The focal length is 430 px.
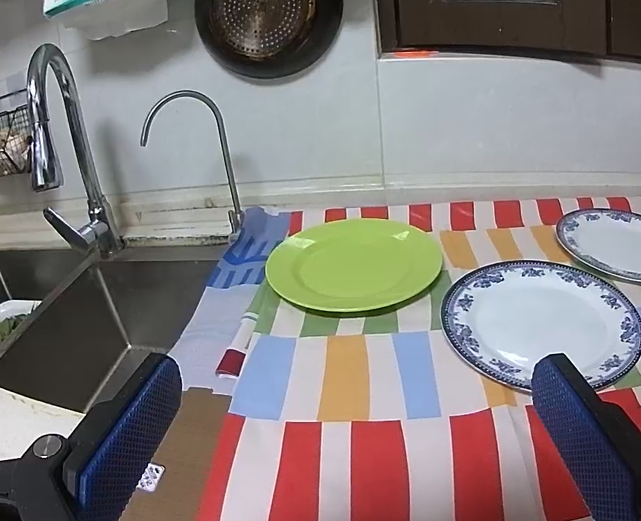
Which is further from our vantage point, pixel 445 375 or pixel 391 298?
pixel 391 298

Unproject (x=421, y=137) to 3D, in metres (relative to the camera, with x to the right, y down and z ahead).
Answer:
(0.157, -0.191, 0.631)

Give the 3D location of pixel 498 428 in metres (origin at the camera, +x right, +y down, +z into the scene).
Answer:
(0.137, 0.135, 0.298)

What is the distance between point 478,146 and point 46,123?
0.623 meters

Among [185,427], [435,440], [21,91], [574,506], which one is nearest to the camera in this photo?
[574,506]

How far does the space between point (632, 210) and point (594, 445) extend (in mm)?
683

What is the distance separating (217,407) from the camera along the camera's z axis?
1.197 ft

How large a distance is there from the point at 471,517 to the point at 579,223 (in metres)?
0.488

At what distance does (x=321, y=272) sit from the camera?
1.762ft

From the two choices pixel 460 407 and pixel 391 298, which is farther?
pixel 391 298

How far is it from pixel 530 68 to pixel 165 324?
0.751 metres

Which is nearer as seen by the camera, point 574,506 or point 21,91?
point 574,506

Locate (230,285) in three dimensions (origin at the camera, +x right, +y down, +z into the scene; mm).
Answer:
(-120, 33, 559)

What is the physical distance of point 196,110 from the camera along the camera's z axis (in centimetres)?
66.4

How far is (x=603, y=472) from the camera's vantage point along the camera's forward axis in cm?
6.5

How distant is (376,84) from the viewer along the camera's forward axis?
600mm

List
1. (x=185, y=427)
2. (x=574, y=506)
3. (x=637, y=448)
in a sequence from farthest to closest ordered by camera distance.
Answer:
(x=185, y=427) > (x=574, y=506) > (x=637, y=448)

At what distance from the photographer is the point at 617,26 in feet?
1.711

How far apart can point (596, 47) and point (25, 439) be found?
0.873m

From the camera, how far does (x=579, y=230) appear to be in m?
0.542

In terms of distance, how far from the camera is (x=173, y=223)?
0.750 metres

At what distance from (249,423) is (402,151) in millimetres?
477

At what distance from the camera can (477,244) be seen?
1.830 ft
